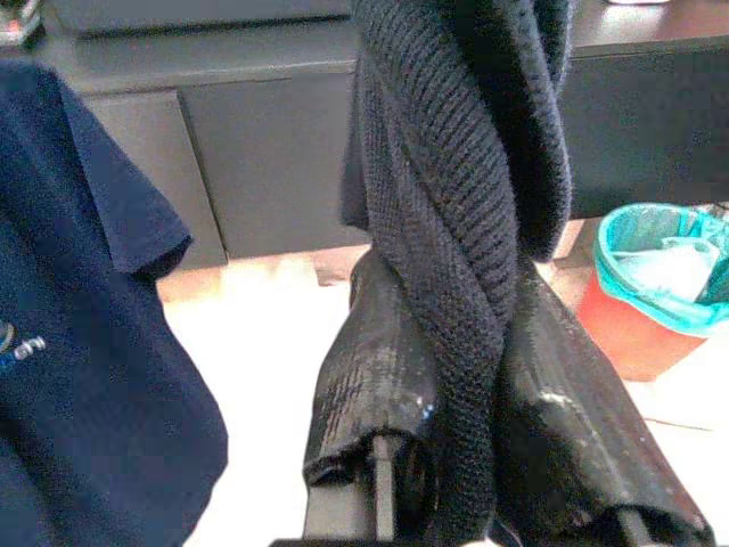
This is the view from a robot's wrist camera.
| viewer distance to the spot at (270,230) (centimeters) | 71.3 |
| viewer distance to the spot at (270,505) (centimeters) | 71.9 |
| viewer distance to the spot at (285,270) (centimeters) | 106.6 |
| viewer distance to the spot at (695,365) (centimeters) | 90.0 |
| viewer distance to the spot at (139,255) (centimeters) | 34.2 |
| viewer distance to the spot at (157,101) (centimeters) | 54.3 |
